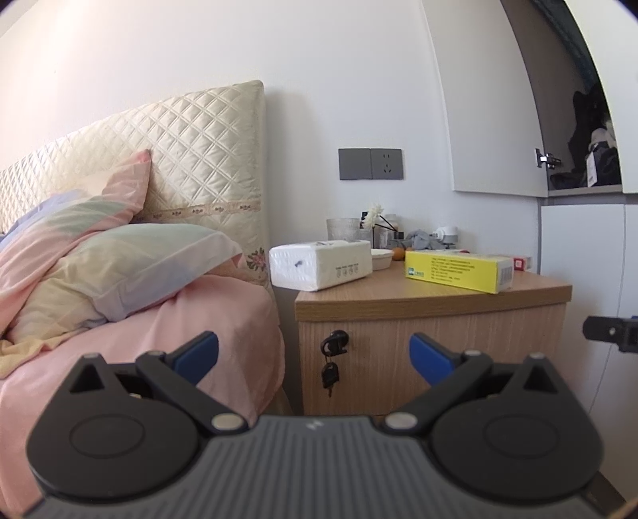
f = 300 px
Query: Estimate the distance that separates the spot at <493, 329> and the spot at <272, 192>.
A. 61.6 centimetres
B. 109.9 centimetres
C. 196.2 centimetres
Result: A
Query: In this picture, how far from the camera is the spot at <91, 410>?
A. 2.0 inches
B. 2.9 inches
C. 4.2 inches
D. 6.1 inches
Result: A
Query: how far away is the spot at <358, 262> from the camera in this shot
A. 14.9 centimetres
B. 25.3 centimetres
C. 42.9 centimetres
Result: C
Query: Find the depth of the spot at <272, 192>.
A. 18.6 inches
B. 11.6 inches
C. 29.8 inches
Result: C
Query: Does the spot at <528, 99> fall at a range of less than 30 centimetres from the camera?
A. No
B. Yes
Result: A
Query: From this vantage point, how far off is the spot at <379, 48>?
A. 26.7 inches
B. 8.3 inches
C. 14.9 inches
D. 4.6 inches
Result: A
